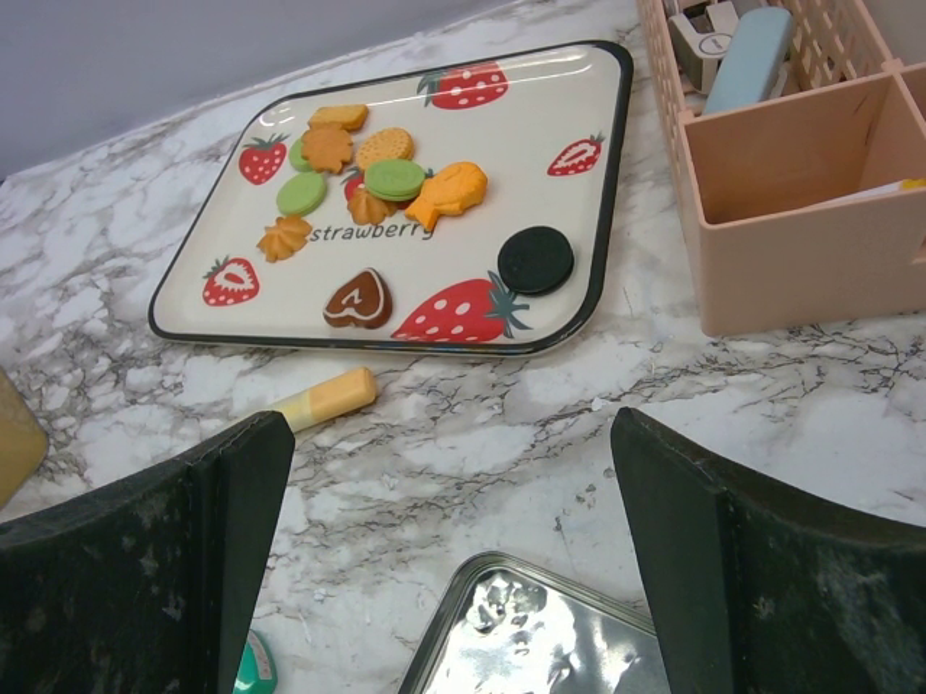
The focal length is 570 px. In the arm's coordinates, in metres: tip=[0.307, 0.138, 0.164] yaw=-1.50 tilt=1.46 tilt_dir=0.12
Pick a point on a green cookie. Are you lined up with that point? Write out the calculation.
Green cookie: pixel (304, 191)
Spot straight below the gripper: (568, 555)
Gap right in the image ≈ -0.180 m
Gap up in the image ≈ 0.297 m
Image right, in the arm's axes = (cos(yaw), sin(yaw)) = (cos(-1.50), sin(-1.50)) = (0.071, -0.997)
Image up, in the arm's axes = (-sin(yaw), cos(yaw)) = (0.997, 0.071)
Move = gap right × image right + gap up × image up = -0.180 × (0.071, -0.997) + 0.297 × (0.997, 0.071) = (0.283, 0.201) m
New position = tip + move = (0.307, 0.138) + (0.283, 0.201) = (0.590, 0.339) m
Length of the move = √(0.283² + 0.201²) = 0.347 m
Lined up (within 0.02 m)? 0.347 ≥ 0.02, so no
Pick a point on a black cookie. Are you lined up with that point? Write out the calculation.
Black cookie: pixel (536, 259)
Spot straight below the gripper: (568, 555)
Gap right in the image ≈ 0.003 m
Gap up in the image ≈ 0.165 m
Image right, in the arm's axes = (cos(yaw), sin(yaw)) = (cos(-1.50), sin(-1.50)) = (0.071, -0.997)
Image up, in the arm's axes = (-sin(yaw), cos(yaw)) = (0.997, 0.071)
Move = gap right × image right + gap up × image up = 0.003 × (0.071, -0.997) + 0.165 × (0.997, 0.071) = (0.165, 0.009) m
New position = tip + move = (0.307, 0.138) + (0.165, 0.009) = (0.472, 0.147) m
Length of the move = √(0.165² + 0.009²) = 0.165 m
Lined up (within 0.02 m)? 0.165 ≥ 0.02, so no
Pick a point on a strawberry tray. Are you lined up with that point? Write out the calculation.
Strawberry tray: pixel (538, 116)
Spot straight below the gripper: (568, 555)
Gap right in the image ≈ 0.014 m (as if seen from straight overhead; perspective puts the point's pixel left of the landing spot)
Gap up in the image ≈ 0.308 m
Image right, in the arm's axes = (cos(yaw), sin(yaw)) = (cos(-1.50), sin(-1.50)) = (0.071, -0.997)
Image up, in the arm's axes = (-sin(yaw), cos(yaw)) = (0.997, 0.071)
Move = gap right × image right + gap up × image up = 0.014 × (0.071, -0.997) + 0.308 × (0.997, 0.071) = (0.308, 0.008) m
New position = tip + move = (0.307, 0.138) + (0.308, 0.008) = (0.615, 0.146) m
Length of the move = √(0.308² + 0.008²) = 0.308 m
Lined up (within 0.02 m)? 0.308 ≥ 0.02, so no
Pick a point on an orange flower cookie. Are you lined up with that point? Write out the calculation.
Orange flower cookie: pixel (287, 234)
Spot straight below the gripper: (568, 555)
Gap right in the image ≈ -0.191 m
Gap up in the image ≈ 0.254 m
Image right, in the arm's axes = (cos(yaw), sin(yaw)) = (cos(-1.50), sin(-1.50)) = (0.071, -0.997)
Image up, in the arm's axes = (-sin(yaw), cos(yaw)) = (0.997, 0.071)
Move = gap right × image right + gap up × image up = -0.191 × (0.071, -0.997) + 0.254 × (0.997, 0.071) = (0.240, 0.208) m
New position = tip + move = (0.307, 0.138) + (0.240, 0.208) = (0.547, 0.346) m
Length of the move = √(0.240² + 0.208²) = 0.318 m
Lined up (within 0.02 m)? 0.318 ≥ 0.02, so no
